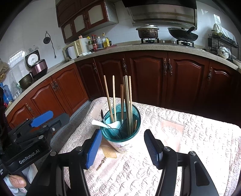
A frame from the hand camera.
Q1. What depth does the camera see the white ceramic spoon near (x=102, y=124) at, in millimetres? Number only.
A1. 252

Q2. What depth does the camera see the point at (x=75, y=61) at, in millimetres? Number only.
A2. 1082

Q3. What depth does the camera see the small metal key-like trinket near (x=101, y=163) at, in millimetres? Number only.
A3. 274

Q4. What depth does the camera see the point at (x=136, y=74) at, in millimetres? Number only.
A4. 870

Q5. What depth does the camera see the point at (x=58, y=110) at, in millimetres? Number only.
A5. 1026

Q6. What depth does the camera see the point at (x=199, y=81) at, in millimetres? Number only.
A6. 587

